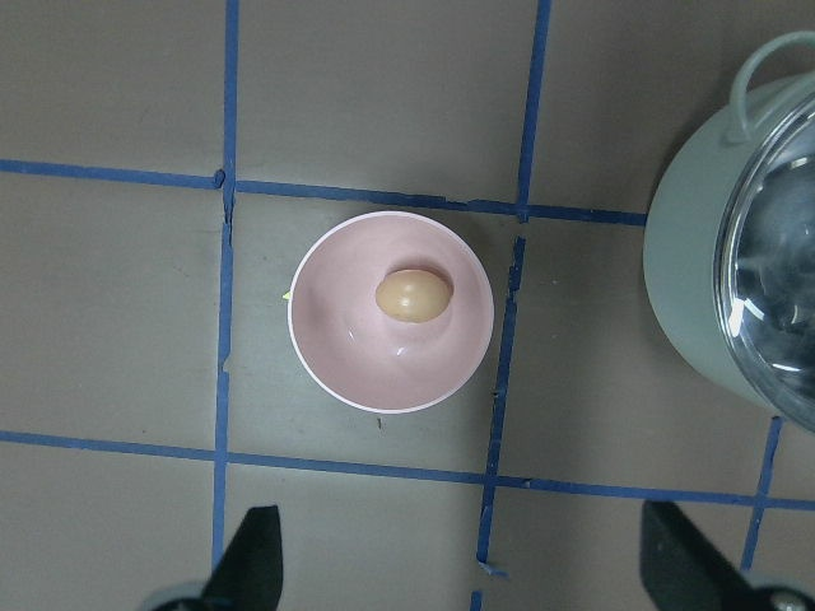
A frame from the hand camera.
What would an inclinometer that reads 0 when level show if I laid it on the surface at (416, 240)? 54°
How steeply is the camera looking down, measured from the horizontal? 78°
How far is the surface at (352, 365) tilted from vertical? 20°
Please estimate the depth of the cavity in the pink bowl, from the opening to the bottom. 6 centimetres
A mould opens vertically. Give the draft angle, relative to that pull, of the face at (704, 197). 4°
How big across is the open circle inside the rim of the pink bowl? 14 centimetres
